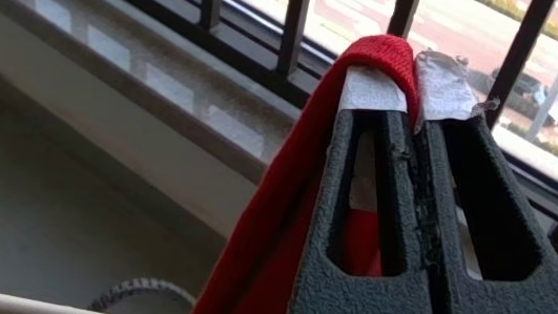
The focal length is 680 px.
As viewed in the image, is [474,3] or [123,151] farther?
[123,151]

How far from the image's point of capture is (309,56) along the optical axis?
3.007 ft

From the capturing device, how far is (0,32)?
1.14 metres

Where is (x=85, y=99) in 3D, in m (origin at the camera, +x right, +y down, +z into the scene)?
(-0.294, -0.091, 1.070)

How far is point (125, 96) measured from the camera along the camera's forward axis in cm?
96.7

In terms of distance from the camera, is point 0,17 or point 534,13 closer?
point 534,13

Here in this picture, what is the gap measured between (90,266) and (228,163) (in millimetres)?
297

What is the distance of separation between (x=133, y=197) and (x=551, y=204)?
656 mm

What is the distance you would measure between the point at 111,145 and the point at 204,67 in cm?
22.8

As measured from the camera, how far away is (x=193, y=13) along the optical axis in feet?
3.11

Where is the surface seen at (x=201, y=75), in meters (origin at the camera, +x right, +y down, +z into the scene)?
(-0.107, -0.115, 0.951)

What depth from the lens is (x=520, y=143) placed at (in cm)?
79.3

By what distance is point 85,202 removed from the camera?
112.8 cm

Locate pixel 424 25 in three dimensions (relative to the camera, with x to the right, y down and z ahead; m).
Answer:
(0.169, -0.155, 0.783)

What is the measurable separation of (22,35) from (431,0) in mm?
666

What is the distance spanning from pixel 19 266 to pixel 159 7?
42.6cm

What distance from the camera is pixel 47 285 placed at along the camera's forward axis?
1028mm

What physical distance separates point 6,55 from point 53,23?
0.735ft

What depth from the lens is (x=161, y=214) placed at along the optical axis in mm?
1113

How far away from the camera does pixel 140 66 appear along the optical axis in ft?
3.12
